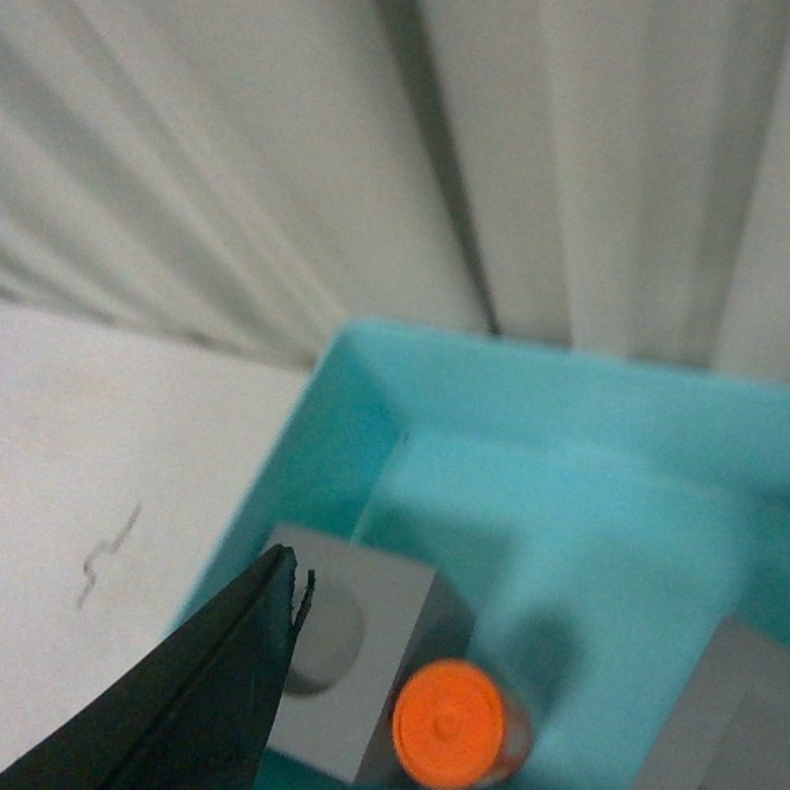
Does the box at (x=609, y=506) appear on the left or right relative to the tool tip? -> right
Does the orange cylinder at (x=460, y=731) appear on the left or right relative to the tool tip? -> left
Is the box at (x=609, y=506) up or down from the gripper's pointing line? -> down
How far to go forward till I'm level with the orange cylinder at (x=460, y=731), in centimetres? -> roughly 7.6 cm
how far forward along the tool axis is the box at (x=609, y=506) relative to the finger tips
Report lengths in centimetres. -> roughly 21.4 cm
